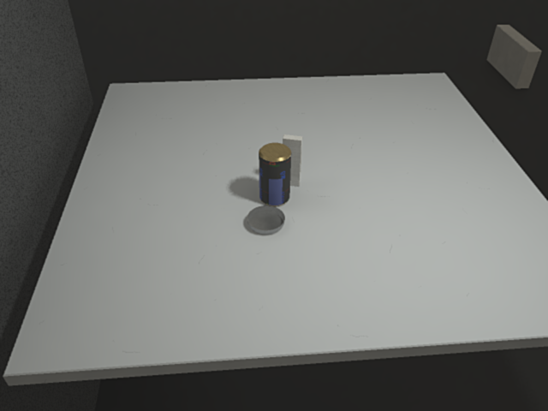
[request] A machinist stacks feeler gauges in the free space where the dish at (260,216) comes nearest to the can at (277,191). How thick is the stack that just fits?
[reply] 0.014 meters
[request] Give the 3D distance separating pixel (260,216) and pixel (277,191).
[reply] 0.062 meters
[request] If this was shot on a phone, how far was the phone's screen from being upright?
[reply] 40°
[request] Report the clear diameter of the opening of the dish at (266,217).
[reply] 0.074 meters
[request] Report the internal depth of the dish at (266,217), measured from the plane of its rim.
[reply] 0.013 meters
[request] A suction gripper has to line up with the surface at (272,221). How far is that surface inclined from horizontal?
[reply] 0°
